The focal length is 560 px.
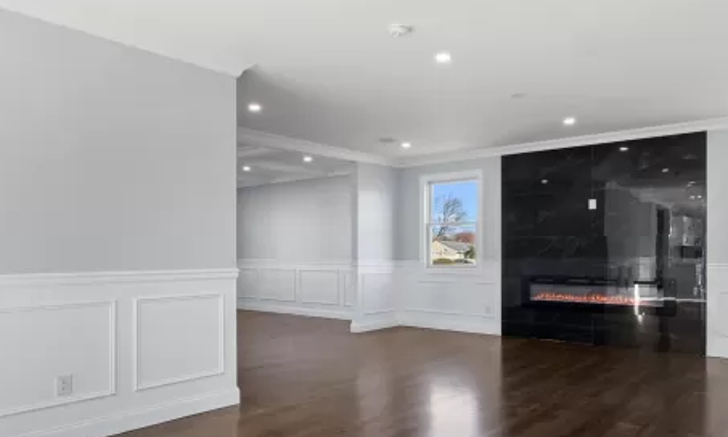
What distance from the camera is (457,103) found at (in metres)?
5.25

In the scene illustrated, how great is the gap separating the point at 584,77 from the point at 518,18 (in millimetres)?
1358

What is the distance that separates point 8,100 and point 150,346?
63.5 inches

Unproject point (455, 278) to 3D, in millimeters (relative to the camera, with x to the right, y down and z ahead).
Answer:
(1318, 868, 7865)

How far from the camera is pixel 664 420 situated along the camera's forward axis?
3.44 meters

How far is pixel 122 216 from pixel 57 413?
3.95ft

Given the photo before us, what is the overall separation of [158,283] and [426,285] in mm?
5005

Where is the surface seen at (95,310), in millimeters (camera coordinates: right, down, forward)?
(-1591, 564, 3453)

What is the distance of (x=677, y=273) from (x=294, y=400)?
439cm

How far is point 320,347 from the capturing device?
6.56 meters

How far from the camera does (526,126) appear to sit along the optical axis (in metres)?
6.13

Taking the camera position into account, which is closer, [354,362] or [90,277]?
[90,277]

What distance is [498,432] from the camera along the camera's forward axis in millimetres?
3271

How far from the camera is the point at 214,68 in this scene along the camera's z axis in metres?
4.12

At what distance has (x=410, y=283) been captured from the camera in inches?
330

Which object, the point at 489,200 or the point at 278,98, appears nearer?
the point at 278,98

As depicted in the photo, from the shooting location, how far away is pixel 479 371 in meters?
5.04

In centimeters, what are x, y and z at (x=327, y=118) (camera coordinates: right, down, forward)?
(-35, -100, 585)

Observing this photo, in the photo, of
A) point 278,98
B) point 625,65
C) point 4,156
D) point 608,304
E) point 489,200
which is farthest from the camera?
point 489,200

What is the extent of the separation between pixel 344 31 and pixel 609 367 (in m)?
3.90

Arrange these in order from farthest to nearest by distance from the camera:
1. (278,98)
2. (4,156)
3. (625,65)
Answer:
(278,98)
(625,65)
(4,156)

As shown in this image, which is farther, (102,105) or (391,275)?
(391,275)

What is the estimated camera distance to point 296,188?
10457 mm
